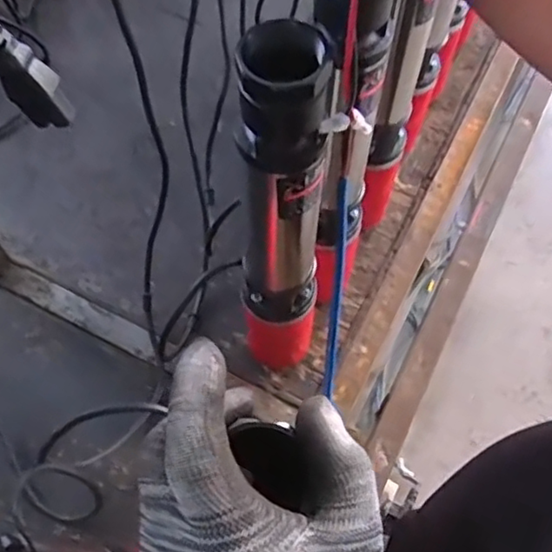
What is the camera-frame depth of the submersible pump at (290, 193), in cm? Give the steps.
Edges: (283, 19), (292, 367)
Physical span across the view ≈ 29.2 cm
Span in pixels = √((292 - 283)² + (367 - 19)²) = 348 px
Focal length ≈ 620 px
Distance = focal length × physical span / span in pixels = 620 × 29.2 / 348 = 52.0 cm
